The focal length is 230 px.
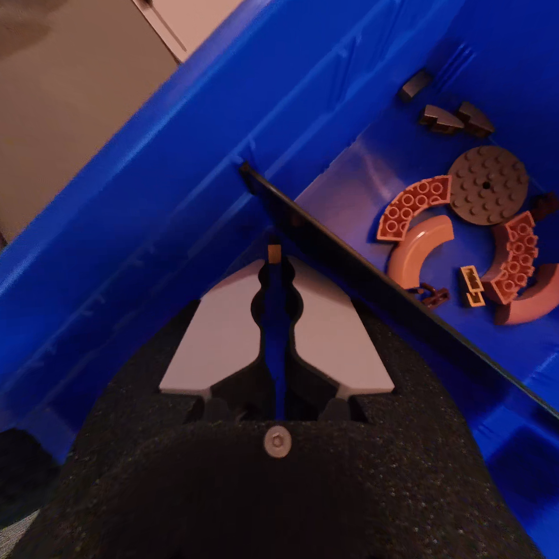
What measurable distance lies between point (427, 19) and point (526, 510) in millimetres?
225

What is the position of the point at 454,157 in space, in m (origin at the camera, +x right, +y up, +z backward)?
(0.109, 0.076, -0.146)

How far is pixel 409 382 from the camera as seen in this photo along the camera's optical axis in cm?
6.5

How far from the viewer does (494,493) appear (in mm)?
45

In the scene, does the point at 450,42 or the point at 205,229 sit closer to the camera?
the point at 205,229

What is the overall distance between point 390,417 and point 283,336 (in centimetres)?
9.7

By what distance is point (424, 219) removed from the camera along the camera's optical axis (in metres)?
0.147

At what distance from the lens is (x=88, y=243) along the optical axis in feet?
0.187

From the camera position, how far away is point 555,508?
0.104m

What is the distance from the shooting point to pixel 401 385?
6.4 cm

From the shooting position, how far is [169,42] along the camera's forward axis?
163mm

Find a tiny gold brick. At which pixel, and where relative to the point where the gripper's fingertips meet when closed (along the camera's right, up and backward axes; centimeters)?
(274, 253), offset (-0.1, 0.4, 1.4)

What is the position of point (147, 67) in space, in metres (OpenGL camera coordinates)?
(-0.093, 0.149, -0.165)

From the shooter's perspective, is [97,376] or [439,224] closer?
[97,376]

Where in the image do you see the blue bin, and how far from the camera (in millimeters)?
[181,169], 62 millimeters

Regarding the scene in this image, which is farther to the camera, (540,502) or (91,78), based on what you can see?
(91,78)

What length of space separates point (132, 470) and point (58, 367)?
0.068 m

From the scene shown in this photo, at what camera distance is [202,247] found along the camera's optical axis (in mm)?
102

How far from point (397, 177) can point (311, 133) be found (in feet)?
0.249
